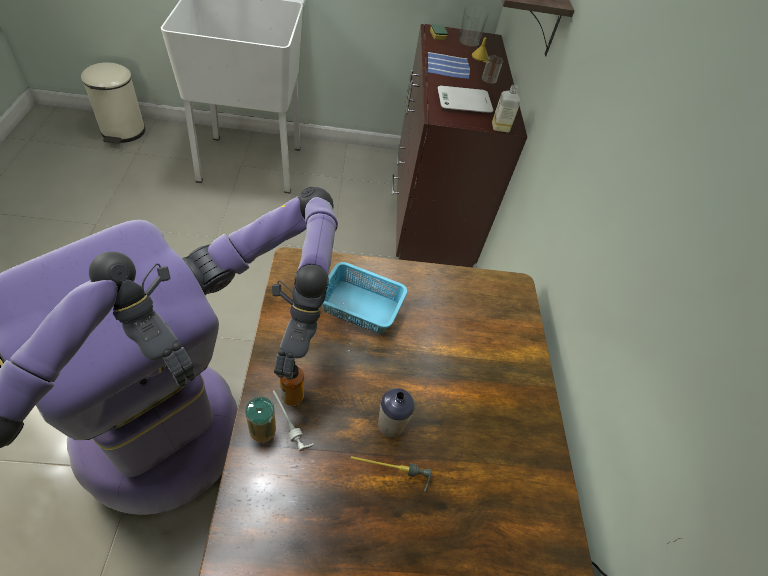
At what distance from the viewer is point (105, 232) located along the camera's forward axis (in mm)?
1163

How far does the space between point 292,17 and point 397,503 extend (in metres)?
2.40

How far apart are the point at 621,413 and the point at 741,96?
0.69 meters

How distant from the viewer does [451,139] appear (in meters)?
2.04

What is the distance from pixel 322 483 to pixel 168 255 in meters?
0.64

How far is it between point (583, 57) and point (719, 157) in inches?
31.33

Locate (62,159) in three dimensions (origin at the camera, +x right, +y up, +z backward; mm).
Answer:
(-1811, 724, -2845)

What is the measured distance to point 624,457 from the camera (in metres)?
1.13

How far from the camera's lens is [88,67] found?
2789 mm

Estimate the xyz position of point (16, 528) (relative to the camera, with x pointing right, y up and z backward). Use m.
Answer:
(-1.231, -0.806, -1.692)

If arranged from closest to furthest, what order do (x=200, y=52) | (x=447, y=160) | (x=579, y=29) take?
1. (x=579, y=29)
2. (x=447, y=160)
3. (x=200, y=52)

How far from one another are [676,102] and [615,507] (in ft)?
2.96

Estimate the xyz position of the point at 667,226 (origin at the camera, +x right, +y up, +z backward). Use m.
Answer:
(0.598, 0.130, -1.065)

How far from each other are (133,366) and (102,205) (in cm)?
194.1

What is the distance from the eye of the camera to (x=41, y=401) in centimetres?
100.3

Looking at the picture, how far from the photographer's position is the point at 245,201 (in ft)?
9.24

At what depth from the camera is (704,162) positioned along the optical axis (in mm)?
972

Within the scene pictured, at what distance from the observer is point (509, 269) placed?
2.07 meters

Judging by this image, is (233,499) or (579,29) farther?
(579,29)

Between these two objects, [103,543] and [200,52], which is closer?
[103,543]

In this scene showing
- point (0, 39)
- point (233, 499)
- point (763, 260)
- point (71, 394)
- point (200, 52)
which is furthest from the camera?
point (0, 39)

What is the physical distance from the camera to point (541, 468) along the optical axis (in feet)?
4.13

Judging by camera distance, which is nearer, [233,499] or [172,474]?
[233,499]
